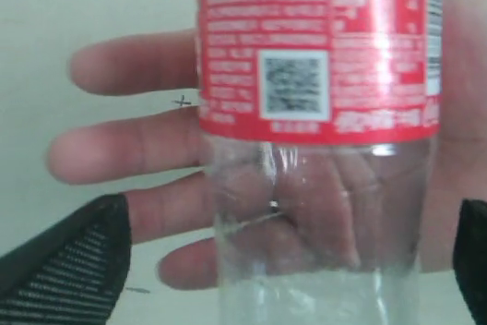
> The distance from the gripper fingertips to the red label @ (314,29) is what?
5.8 centimetres.
